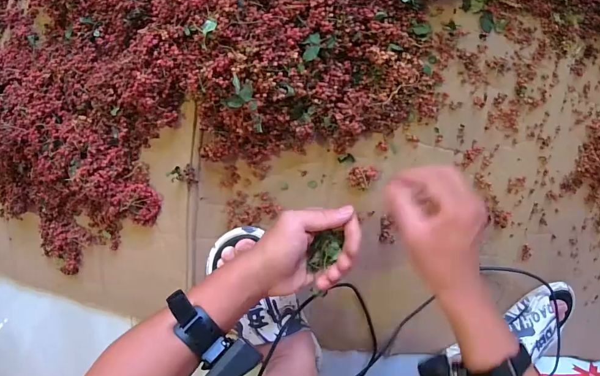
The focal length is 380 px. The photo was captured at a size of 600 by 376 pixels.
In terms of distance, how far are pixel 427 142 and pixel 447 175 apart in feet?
0.42

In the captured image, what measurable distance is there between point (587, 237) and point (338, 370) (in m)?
0.48

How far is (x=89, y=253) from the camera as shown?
538 millimetres

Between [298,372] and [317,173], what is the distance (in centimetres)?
25.4

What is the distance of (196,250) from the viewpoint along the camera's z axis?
512 millimetres

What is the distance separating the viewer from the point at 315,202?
0.50 meters

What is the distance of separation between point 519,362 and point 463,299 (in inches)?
3.35

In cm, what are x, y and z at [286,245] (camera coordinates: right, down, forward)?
(-1.3, 5.4, 35.4)

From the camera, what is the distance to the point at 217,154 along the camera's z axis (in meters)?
0.46

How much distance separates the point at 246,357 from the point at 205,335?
0.145 feet

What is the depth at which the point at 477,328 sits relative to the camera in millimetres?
297

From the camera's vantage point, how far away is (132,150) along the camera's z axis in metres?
0.48

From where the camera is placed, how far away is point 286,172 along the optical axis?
492mm

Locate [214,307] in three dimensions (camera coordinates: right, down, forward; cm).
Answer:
(-8.4, 11.1, 34.1)

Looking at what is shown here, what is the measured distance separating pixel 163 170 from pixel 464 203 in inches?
14.92

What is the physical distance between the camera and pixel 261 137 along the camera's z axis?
1.507 ft

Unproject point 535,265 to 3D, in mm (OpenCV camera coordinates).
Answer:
(375, 122, 511)

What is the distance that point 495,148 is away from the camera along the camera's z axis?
1.525 feet
